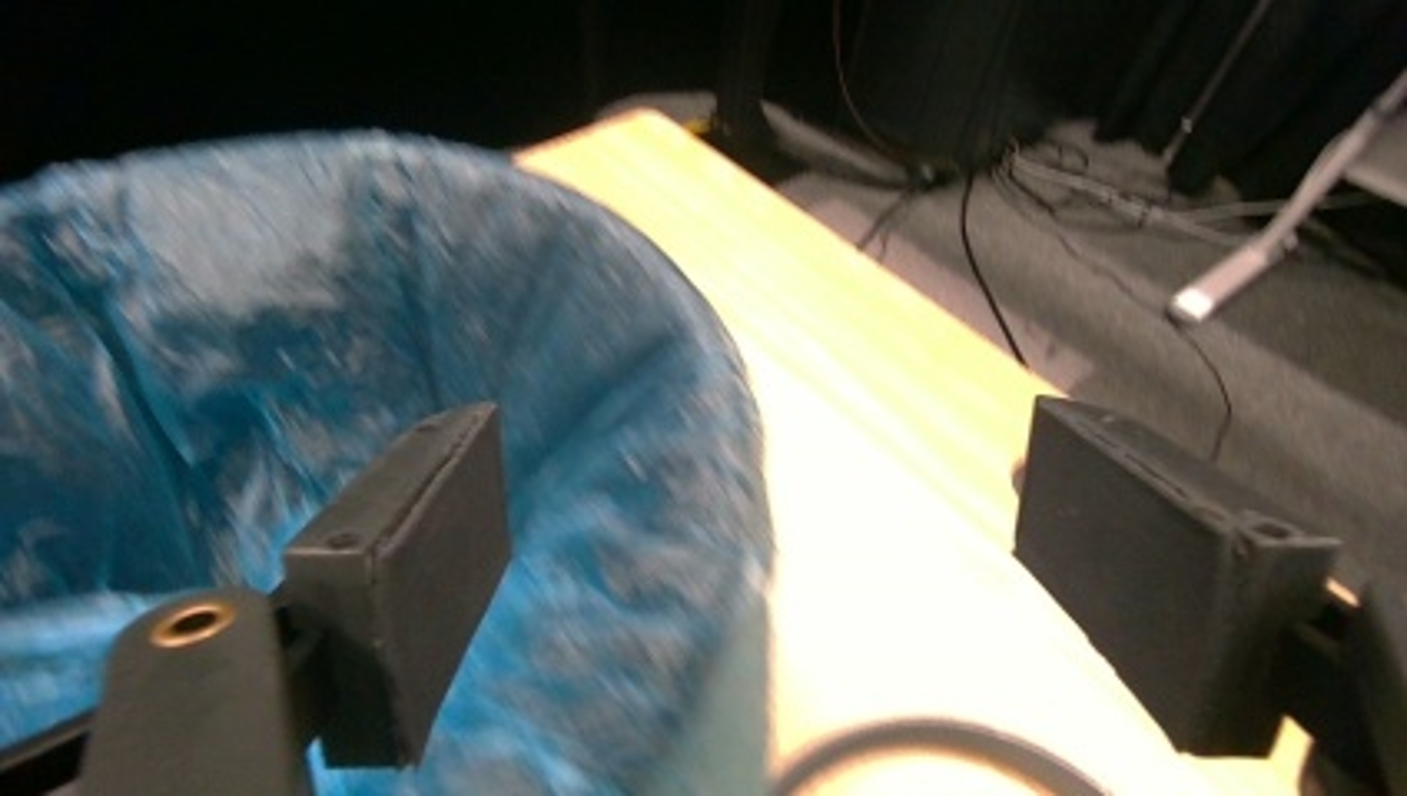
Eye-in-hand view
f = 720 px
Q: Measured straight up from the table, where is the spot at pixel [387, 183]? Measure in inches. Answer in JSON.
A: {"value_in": 10.4}
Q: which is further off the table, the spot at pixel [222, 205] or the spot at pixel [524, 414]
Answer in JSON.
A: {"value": "spot at pixel [222, 205]"}
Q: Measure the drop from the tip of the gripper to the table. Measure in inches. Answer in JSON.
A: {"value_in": 12.5}
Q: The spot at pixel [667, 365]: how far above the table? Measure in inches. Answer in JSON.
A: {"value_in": 10.3}
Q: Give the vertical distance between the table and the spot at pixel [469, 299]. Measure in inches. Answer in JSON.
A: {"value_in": 9.2}
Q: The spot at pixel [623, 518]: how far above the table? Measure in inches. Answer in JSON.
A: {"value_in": 10.1}
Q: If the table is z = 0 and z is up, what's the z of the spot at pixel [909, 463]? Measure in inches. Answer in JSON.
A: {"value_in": 0.0}
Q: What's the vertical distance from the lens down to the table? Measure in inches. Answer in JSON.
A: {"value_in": 16.2}
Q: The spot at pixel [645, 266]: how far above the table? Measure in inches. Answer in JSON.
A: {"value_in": 10.6}
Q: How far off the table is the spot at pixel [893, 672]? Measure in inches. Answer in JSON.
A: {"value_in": 0.0}
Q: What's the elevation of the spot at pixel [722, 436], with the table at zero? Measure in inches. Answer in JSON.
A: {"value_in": 10.6}
